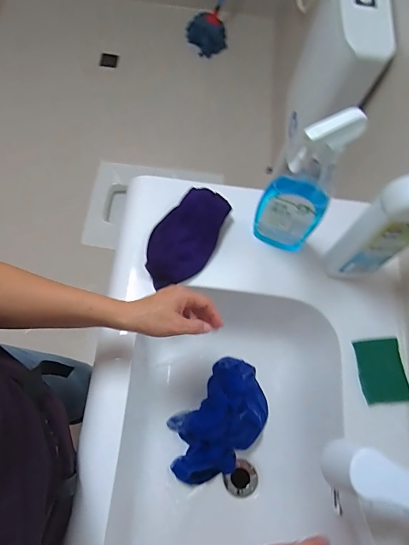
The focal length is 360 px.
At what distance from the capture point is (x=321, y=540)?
1.260 feet

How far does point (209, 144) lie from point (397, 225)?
1852 mm

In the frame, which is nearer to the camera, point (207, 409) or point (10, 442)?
point (10, 442)

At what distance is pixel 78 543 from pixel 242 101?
2.140 metres

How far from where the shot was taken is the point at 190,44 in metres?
2.024

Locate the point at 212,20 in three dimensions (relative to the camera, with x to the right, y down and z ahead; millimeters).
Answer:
(30, -1275, 1960)

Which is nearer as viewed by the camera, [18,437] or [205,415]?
[18,437]

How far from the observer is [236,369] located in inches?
25.80

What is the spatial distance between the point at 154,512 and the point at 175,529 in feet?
0.143

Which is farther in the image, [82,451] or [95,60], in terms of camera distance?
[95,60]

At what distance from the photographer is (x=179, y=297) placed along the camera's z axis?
46.0 centimetres

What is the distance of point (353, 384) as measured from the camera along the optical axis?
1.837ft

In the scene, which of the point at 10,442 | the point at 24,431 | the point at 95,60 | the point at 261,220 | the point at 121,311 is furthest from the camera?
the point at 95,60

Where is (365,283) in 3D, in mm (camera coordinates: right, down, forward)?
(276, 22, 648)

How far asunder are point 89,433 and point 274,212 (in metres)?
0.436

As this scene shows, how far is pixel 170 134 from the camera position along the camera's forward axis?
216.4 centimetres

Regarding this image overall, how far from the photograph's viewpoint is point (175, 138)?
217.6 cm

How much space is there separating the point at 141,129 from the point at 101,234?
0.839m

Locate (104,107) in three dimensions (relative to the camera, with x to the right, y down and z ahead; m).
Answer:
(-0.549, -0.885, 1.999)

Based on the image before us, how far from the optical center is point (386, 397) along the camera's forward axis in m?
0.555

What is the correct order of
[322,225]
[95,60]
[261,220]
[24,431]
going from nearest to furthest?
[24,431]
[261,220]
[322,225]
[95,60]

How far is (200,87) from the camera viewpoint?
2.099m

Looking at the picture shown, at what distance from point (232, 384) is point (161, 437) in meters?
0.154
